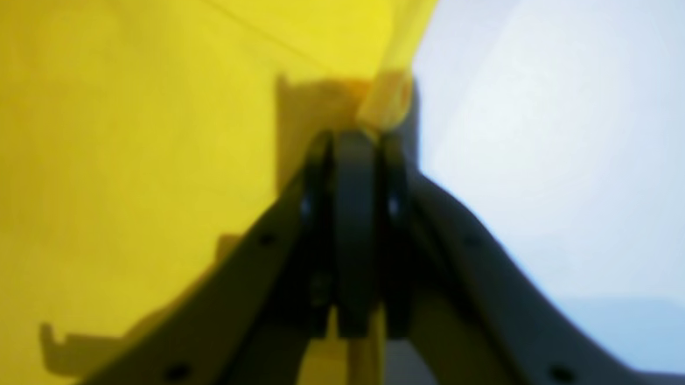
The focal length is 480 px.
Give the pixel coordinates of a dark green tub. This image doesn't seem to have a dark green tub in it.
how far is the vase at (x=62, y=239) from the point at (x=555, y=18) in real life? I don't see any vase in this image.
Find a yellow cloth and give the pixel. (x=69, y=108)
